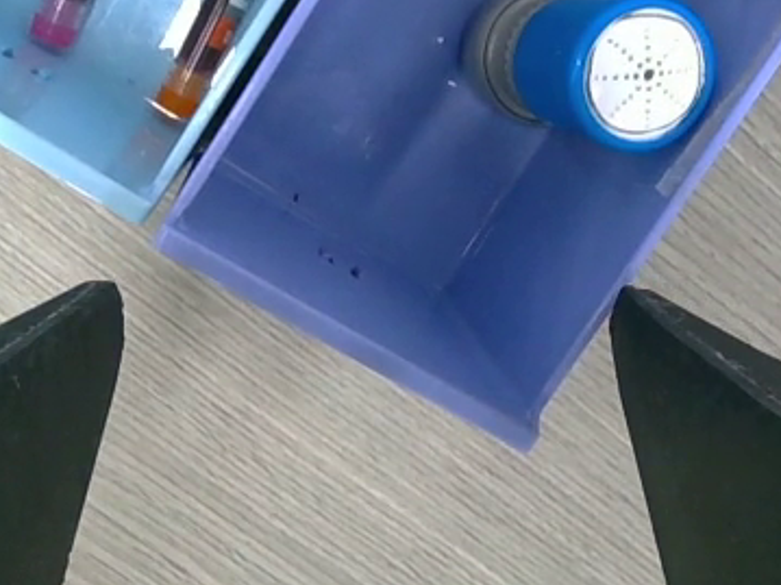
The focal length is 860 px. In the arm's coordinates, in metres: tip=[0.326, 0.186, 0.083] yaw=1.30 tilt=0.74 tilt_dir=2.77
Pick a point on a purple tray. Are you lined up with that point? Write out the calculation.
Purple tray: at (453, 242)
Going straight down, the gripper lands at: (357, 292)
Gap right in the image ≈ 0.028 m
Gap up in the image ≈ 0.000 m
Image right, in the arm's axes = (cos(yaw), sin(yaw)) = (cos(1.30), sin(1.30)) = (0.267, 0.964)
Image up, in the arm's axes = (-sin(yaw), cos(yaw)) = (-0.964, 0.267)
Move = gap right × image right + gap up × image up = 0.028 × (0.267, 0.964) + 0.000 × (-0.964, 0.267) = (0.007, 0.027) m
Goal = tip + move = (0.326, 0.186) + (0.007, 0.027) = (0.333, 0.213) m
Length of the move = √(0.007² + 0.027²) = 0.028 m
Lined up (within 0.02 m)? 0.028 ≥ 0.02, so no
